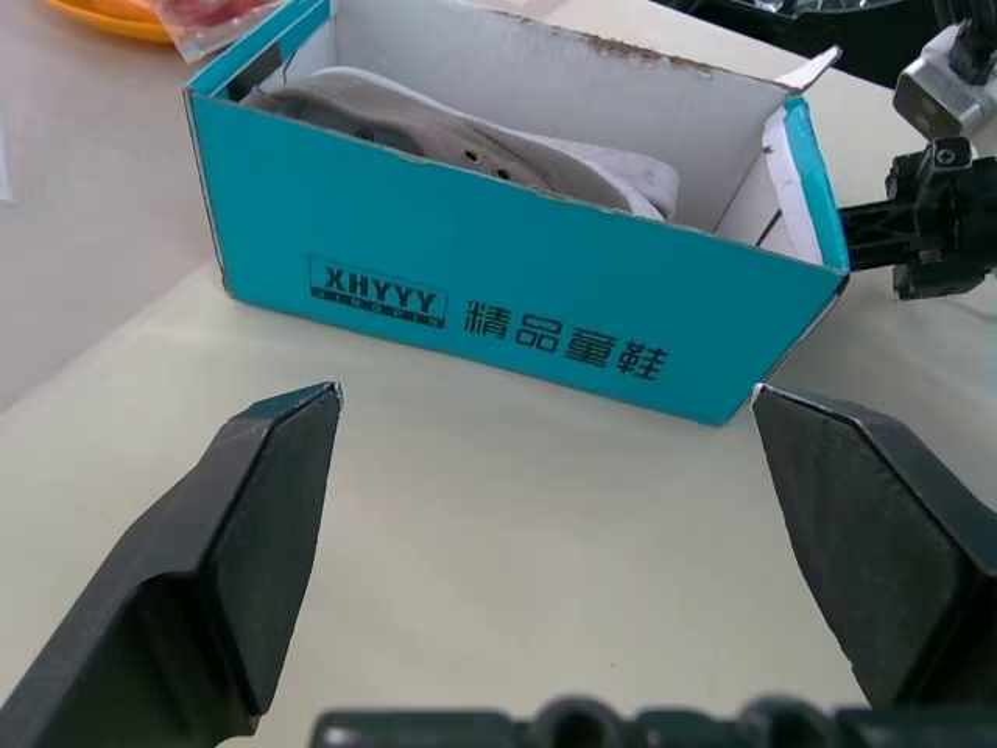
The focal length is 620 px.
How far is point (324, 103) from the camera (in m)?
0.24
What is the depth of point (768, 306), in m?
0.20
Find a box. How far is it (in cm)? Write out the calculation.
Pixel: (354, 234)
Edges: (198, 160), (845, 248)
Apparent span = √((845 − 198)² + (248 − 160)²) = 653 px
Physical span ≈ 22.1 cm
Distance = focal length × physical span / apparent span = 620 × 22.1 / 653 = 21.0 cm
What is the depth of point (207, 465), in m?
0.07
